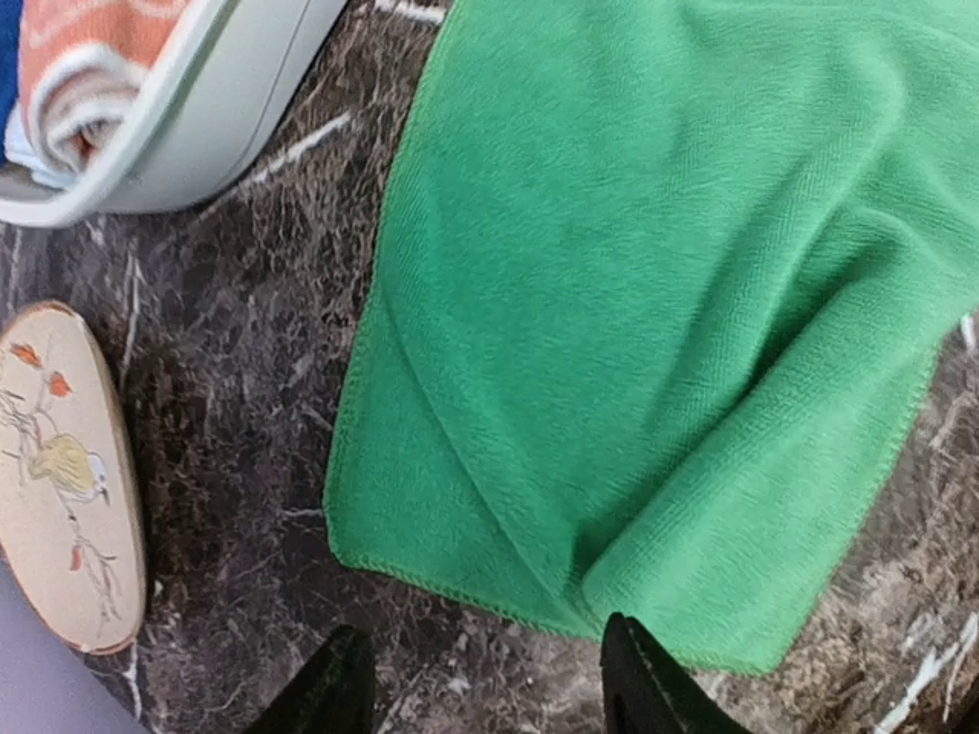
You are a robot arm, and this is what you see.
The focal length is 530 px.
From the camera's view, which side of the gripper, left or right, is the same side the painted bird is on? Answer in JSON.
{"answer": "left"}

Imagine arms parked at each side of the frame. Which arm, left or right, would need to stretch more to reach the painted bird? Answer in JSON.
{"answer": "right"}

